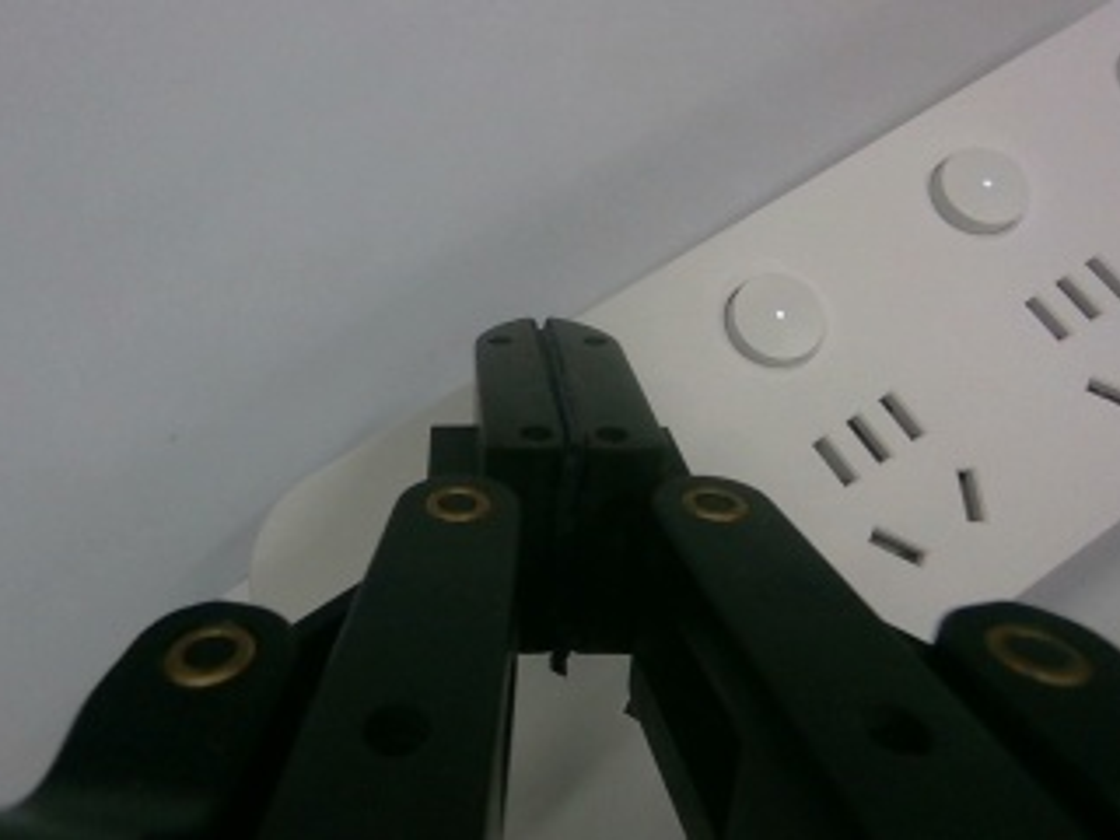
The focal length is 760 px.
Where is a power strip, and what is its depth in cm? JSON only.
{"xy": [925, 355], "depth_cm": 11.4}
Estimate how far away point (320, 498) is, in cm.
10.8
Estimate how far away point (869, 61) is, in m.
0.168
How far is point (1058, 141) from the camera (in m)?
0.125
